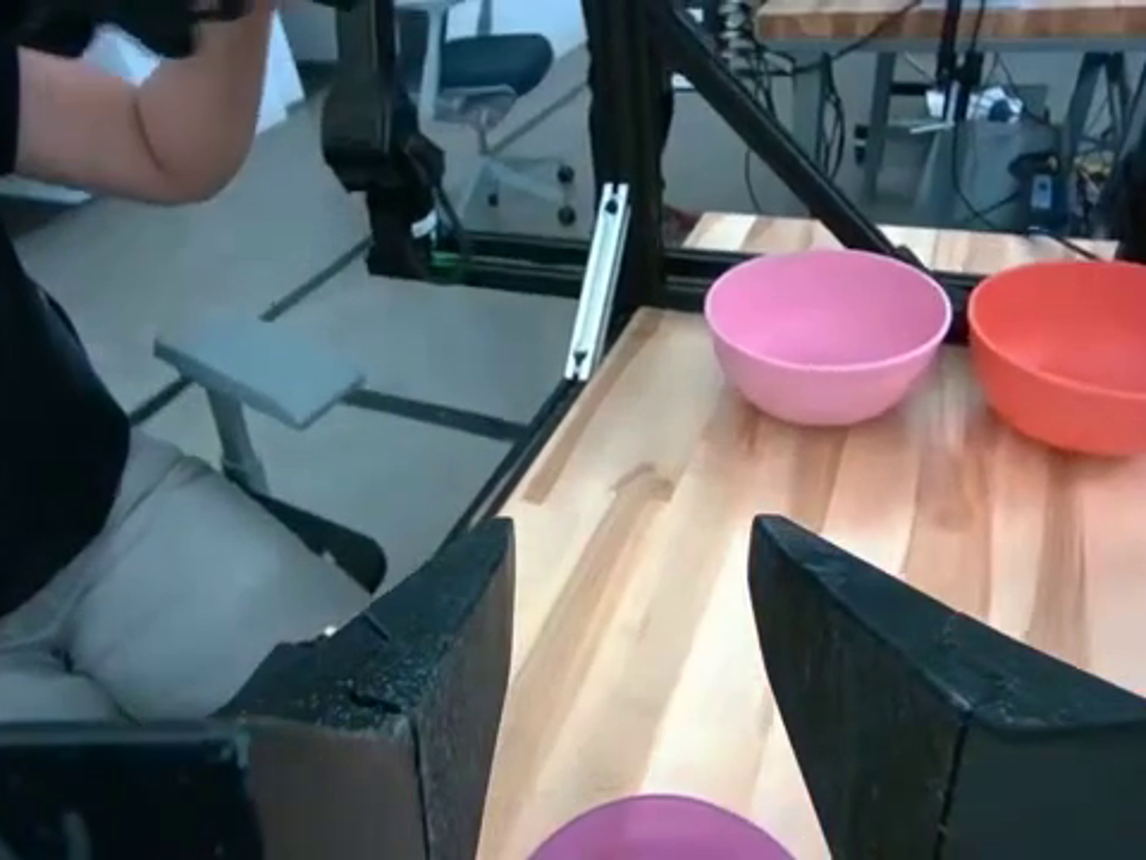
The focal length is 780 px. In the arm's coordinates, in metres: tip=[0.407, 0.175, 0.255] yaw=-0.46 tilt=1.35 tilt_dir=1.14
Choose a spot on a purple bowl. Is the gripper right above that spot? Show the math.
Purple bowl: at (657, 825)
Spot straight below the gripper: below the image
Offset right in the image ≈ -0.004 m
Offset up in the image ≈ 0.083 m
Image right, in the arm's axes = (cos(yaw), sin(yaw)) = (cos(-0.46), sin(-0.46)) = (0.896, -0.444)
Image up, in the arm's axes = (-sin(yaw), cos(yaw)) = (0.444, 0.896)
Move = offset right × image right + offset up × image up = -0.004 × (0.896, -0.444) + 0.083 × (0.444, 0.896) = (0.033, 0.076) m
New position = tip + move = (0.407, 0.175) + (0.033, 0.076) = (0.440, 0.251) m
Length of the move = √(0.033² + 0.076²) = 0.083 m
Lined up (within 0.02 m)? 0.083 ≥ 0.02, so no
